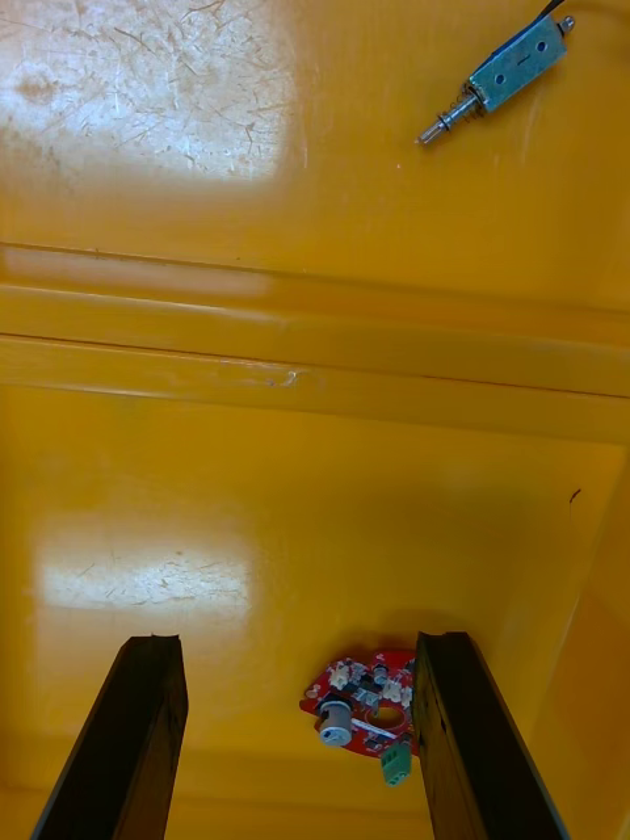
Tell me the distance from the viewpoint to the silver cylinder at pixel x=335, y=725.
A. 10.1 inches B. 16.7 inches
A
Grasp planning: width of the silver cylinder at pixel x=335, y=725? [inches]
0.6 inches
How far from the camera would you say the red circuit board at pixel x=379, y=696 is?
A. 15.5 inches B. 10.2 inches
B
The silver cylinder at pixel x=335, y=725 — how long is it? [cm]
2.2 centimetres
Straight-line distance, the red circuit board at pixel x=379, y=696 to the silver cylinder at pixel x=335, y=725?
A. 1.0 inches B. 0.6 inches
A
